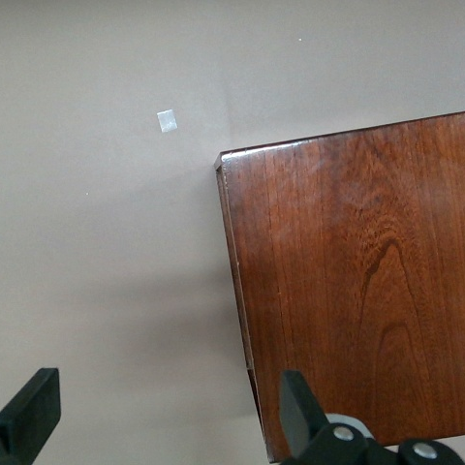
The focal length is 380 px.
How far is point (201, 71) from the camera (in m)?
0.549
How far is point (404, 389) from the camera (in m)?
0.398
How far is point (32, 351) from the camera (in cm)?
61.3
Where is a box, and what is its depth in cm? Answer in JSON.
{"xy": [366, 281], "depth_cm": 38.1}
